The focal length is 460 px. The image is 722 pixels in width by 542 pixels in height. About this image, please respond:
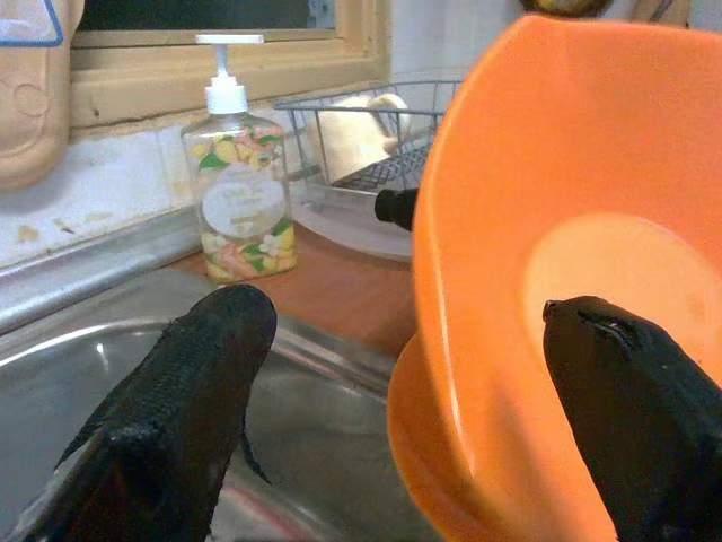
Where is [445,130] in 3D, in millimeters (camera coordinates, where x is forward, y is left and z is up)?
(136, -24, 42)

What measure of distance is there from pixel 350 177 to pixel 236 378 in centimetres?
42.0

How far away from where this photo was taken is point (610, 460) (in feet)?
0.25

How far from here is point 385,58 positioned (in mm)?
672

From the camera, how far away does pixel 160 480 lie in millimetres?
60

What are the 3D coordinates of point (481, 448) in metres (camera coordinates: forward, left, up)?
(0.107, -0.027, -0.041)

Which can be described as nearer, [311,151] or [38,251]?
[38,251]

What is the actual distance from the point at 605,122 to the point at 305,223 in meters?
0.31

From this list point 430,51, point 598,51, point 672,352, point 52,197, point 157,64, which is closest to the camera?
point 672,352

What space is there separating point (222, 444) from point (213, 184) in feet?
0.97

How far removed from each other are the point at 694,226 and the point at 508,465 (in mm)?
137

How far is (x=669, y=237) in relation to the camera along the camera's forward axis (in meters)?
0.18

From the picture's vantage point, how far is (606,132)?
0.573 ft

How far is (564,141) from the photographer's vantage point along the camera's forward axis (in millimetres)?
171

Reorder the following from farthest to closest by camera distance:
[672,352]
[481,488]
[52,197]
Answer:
[52,197] → [481,488] → [672,352]

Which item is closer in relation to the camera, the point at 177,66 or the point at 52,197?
the point at 52,197

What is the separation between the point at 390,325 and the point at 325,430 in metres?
0.08

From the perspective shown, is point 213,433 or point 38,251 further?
point 38,251

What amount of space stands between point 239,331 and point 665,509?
0.07 m

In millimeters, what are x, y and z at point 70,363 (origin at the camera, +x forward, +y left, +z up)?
(302, 195, -60)

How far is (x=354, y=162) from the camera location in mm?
473

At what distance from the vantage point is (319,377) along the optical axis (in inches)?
10.89

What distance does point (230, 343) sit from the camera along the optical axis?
0.252 ft
